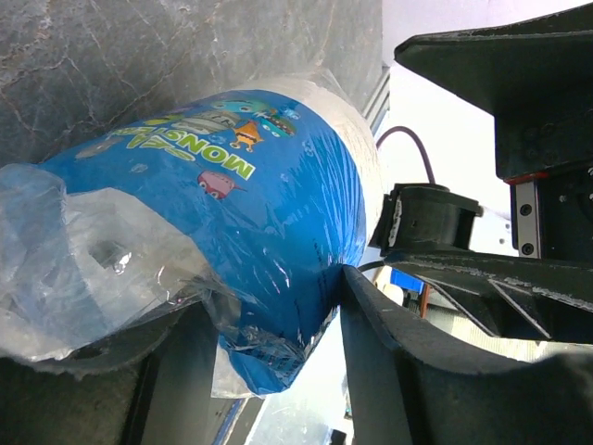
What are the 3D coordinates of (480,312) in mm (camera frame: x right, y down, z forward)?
(80, 39, 175)

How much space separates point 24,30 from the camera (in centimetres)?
13.3

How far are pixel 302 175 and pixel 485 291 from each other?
0.091 meters

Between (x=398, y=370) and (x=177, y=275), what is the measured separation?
6.1 centimetres

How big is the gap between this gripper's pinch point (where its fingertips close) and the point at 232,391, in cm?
4.4

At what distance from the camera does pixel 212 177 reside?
11.1 cm

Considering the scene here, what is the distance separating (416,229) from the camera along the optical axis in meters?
0.397

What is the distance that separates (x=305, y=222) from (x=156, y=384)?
7.2 centimetres

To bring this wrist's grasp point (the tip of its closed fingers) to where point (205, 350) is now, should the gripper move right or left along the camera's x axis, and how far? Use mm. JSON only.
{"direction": "left", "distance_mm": 17}

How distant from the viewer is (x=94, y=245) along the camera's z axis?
0.325ft

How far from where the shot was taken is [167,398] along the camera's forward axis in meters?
0.071

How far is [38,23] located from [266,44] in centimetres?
16.9

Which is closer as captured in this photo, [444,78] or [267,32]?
[444,78]

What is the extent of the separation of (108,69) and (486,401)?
179 millimetres

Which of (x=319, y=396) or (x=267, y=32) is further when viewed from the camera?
(x=319, y=396)

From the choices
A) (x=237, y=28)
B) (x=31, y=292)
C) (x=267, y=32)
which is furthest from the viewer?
(x=267, y=32)

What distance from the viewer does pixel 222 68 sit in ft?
0.786

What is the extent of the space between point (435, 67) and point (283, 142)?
9.3 cm

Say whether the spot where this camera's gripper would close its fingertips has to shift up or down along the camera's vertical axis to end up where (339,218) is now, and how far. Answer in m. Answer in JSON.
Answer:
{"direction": "up", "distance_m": 0.020}

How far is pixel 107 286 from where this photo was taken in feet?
0.325

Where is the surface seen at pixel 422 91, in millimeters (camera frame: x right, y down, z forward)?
(200, -210, 647)

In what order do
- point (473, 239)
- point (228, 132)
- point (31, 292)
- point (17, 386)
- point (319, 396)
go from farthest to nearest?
point (319, 396), point (473, 239), point (228, 132), point (31, 292), point (17, 386)

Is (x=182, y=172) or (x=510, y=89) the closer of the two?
(x=182, y=172)

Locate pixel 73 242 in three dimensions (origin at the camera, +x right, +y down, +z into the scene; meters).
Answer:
(-0.056, 0.005, 0.099)

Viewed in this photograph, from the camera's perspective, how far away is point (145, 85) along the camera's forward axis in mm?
187

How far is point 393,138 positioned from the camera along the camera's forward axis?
0.716 meters

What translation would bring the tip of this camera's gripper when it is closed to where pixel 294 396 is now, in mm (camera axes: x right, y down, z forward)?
(3, 190, 331)
